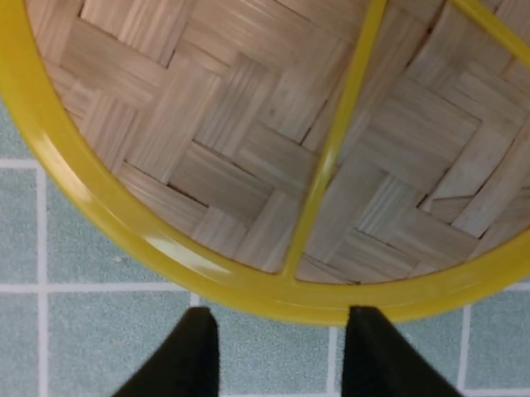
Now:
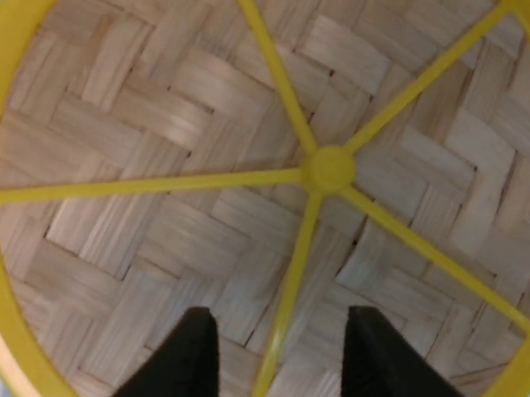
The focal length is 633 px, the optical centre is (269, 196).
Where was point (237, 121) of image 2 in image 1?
out of view
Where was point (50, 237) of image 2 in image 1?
[85, 17]
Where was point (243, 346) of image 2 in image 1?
[299, 143]
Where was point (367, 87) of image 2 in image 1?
out of view
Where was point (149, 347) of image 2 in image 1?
[198, 141]
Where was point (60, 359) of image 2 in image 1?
[104, 151]
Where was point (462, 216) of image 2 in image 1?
out of view
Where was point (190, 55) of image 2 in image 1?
out of view
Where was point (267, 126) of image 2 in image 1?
out of view
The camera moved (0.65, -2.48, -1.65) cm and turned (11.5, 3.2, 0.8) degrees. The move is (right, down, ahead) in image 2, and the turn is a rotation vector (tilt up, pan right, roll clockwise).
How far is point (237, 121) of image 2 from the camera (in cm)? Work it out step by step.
In image 1: out of view, so can't triangulate
Depth ≈ 20.2 cm
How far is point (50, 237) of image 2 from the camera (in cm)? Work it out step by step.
In image 1: (85, 17)
Lens distortion: small
Corrected for the turn = (85, 17) rotated by (-11.5, -3.2, -0.8) degrees = (52, 149)
Disparity in y = 149 - 237 = -88 px
Pixels from centre = 149 - 196 = -47 px
Depth = (focal length · move down - pixels from centre · move ahead) / disparity = (633 · (-2.48) - (-47) · (-1.65)) / (-88) = (-1569.84 - 77.55) / (-88) = -1647.39 / (-88) = 18.7 cm
